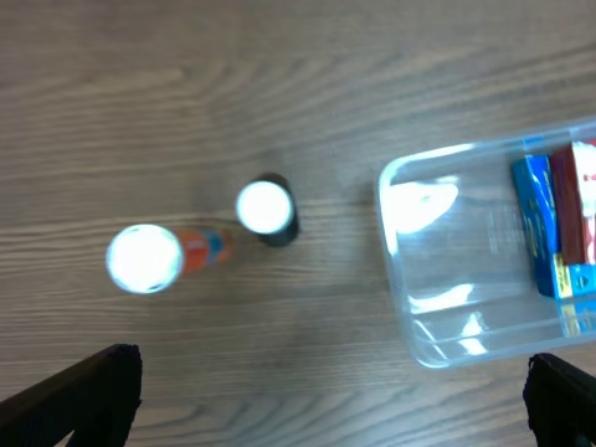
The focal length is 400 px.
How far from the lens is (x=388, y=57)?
338mm

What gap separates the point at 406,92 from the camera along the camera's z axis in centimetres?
33.6

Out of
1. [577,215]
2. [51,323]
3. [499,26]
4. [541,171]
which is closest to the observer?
[577,215]

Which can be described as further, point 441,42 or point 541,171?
point 441,42

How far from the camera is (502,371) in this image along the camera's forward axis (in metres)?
0.330

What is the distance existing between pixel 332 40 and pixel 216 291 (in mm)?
233

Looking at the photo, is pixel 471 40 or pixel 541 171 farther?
pixel 471 40

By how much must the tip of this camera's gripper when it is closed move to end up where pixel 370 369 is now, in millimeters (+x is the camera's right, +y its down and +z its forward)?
(55, 90, 242)

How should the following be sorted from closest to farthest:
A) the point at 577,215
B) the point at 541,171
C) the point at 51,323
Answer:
the point at 577,215, the point at 541,171, the point at 51,323

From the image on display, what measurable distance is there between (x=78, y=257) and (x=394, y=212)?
0.267 metres

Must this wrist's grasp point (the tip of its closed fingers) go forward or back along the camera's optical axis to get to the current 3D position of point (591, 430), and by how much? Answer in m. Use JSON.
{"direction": "back", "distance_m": 0.027}

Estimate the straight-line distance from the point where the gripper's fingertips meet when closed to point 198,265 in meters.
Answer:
0.178

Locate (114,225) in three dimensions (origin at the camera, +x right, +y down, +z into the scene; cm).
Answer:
(-15.2, 0.2, 35.1)

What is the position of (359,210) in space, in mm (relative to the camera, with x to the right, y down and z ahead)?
(52, -11, 338)

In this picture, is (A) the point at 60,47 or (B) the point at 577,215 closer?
(B) the point at 577,215

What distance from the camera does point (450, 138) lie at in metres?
0.334

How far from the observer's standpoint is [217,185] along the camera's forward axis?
13.61 inches

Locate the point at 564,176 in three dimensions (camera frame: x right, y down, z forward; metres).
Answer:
(0.194, -0.034, 0.277)

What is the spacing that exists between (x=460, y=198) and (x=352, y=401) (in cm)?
19.6

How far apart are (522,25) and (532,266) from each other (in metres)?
0.208

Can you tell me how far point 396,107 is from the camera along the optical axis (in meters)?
0.337

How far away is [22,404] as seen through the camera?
0.067 metres

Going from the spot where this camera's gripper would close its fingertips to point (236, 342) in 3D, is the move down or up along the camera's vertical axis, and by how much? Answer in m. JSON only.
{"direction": "down", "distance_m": 0.066}

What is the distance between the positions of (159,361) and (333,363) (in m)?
0.146

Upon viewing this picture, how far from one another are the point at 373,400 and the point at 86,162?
0.314m

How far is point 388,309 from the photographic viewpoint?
0.336m

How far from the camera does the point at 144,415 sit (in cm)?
34.8
